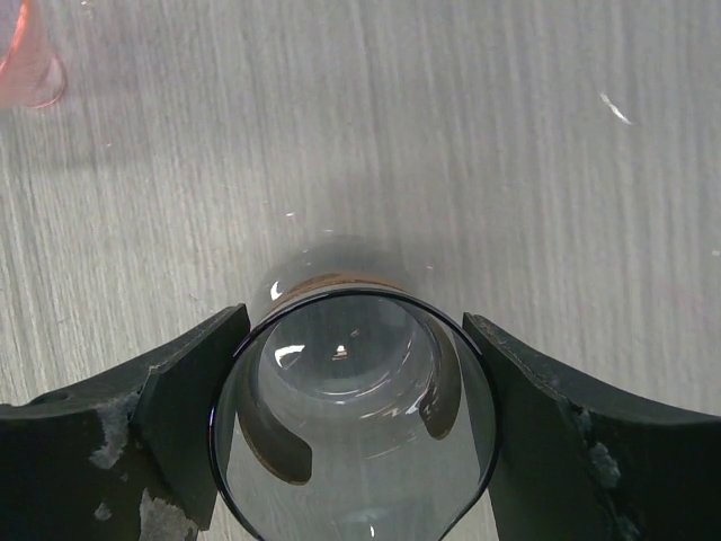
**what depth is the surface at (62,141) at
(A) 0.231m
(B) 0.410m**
(A)

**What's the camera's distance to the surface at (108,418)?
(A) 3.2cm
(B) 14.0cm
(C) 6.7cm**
(C)

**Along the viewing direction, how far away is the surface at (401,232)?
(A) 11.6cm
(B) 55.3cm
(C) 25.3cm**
(C)

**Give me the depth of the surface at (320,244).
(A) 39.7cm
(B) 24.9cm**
(B)

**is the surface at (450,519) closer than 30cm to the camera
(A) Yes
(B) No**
(A)

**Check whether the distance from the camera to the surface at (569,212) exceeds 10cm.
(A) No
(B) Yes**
(B)

